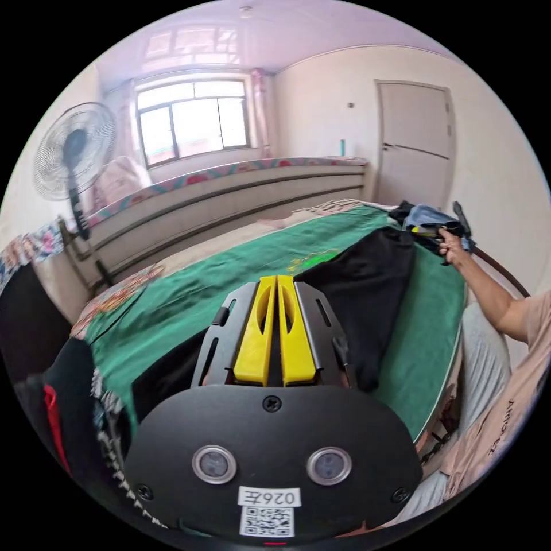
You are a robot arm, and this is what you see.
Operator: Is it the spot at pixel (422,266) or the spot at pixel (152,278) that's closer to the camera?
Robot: the spot at pixel (422,266)
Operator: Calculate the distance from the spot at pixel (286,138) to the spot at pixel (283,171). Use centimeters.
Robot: 316.8 cm
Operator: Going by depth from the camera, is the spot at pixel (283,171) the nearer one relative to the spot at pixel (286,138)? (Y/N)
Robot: Y
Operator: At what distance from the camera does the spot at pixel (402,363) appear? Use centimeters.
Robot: 30.8 cm
